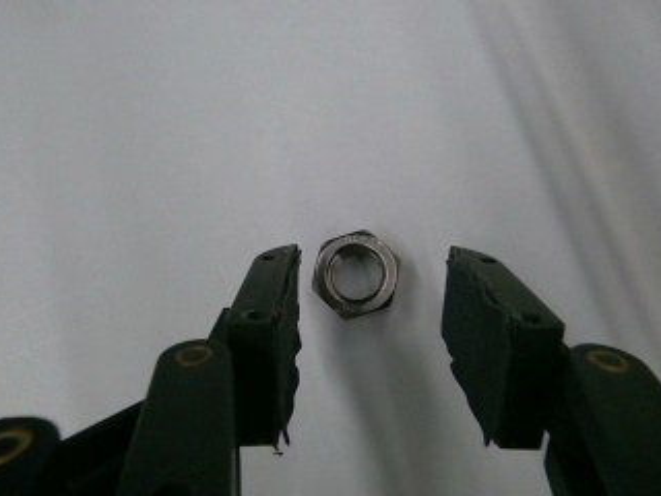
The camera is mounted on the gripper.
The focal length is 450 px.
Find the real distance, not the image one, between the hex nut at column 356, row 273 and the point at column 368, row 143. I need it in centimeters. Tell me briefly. About 3.9cm, straight-line.
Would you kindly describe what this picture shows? The picture shows a silvery metal nut lying on a plain, pale surface, with the open dark fingers of a gripper on either side of it.
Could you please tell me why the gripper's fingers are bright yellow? The gripper's fingers are actually dark, close to black, rather than bright yellow.
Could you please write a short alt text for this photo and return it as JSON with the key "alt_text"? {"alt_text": "A metal hex nut on a pale grey surface between two dark gripper fingers"}
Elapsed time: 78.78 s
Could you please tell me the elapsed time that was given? It is 78.78 s.
